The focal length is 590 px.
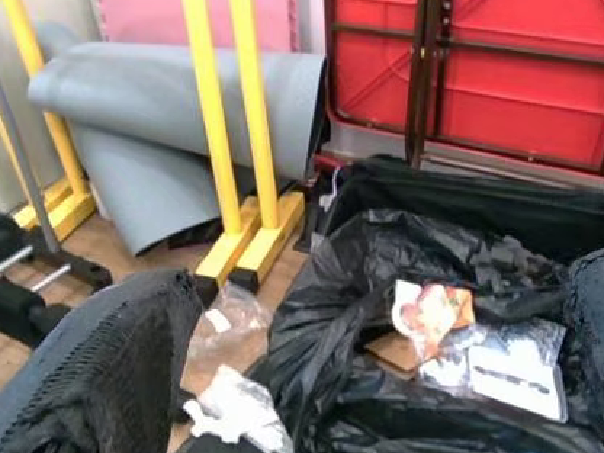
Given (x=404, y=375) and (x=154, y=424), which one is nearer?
(x=154, y=424)

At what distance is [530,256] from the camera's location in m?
0.892

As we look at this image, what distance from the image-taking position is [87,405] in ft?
0.215

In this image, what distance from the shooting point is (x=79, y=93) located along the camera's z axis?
46.79 inches

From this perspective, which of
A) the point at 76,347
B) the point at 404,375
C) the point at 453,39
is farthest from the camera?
the point at 453,39

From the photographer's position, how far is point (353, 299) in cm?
88.5

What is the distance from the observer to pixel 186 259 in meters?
1.303

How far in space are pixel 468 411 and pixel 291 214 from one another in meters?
0.681

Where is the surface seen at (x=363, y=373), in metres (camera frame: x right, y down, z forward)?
(0.084, 0.200, 0.803)

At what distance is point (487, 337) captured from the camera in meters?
0.890

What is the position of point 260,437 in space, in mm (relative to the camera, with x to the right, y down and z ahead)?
(-64, 328, 926)

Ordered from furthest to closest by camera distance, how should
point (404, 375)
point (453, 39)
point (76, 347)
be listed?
point (453, 39), point (404, 375), point (76, 347)

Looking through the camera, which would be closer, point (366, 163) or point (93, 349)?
point (93, 349)

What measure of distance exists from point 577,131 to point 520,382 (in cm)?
51.7

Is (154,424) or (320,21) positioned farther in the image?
(320,21)

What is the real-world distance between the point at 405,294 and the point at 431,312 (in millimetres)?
55

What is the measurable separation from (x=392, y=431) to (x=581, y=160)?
0.657 m

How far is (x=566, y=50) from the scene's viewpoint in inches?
40.04

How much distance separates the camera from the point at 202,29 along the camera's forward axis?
1014 mm

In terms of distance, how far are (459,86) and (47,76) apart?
2.689 feet

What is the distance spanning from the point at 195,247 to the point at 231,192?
196 mm

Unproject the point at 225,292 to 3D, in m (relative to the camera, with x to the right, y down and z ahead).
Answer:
(-0.149, 0.130, 1.168)

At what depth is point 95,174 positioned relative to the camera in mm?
1273
